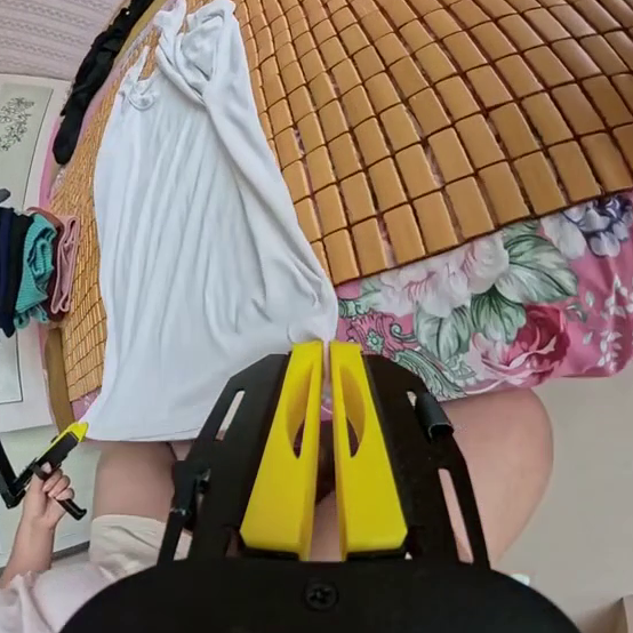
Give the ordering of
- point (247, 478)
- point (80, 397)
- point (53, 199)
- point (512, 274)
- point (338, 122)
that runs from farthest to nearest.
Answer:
point (53, 199), point (80, 397), point (338, 122), point (512, 274), point (247, 478)

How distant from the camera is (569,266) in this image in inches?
5.44

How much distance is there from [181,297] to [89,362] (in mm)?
370

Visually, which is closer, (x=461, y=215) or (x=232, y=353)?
(x=461, y=215)

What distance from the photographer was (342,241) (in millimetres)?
215

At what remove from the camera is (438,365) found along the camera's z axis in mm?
191

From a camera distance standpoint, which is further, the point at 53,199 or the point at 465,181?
the point at 53,199

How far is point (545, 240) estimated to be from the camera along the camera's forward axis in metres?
0.146

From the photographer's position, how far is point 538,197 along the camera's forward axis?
0.145 m

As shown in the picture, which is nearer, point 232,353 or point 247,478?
point 247,478

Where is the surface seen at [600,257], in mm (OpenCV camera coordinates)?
(149, -34, 128)

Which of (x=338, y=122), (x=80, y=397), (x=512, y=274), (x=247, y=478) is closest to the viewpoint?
(x=247, y=478)

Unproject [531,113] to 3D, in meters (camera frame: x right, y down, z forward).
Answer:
(0.125, -0.122, 0.143)

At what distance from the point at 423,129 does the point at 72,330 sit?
2.495 feet

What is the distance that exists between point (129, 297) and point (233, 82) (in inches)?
11.75

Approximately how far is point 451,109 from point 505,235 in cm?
8.9

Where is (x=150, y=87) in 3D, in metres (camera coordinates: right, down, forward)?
(-0.284, -0.396, 0.432)

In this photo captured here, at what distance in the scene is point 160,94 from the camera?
0.406 m

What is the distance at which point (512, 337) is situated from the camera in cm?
16.2

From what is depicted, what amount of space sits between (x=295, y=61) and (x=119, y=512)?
63.1 cm

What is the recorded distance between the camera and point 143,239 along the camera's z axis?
38.3 cm

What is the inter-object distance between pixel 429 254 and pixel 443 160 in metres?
0.060

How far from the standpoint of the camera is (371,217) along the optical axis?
0.205 metres
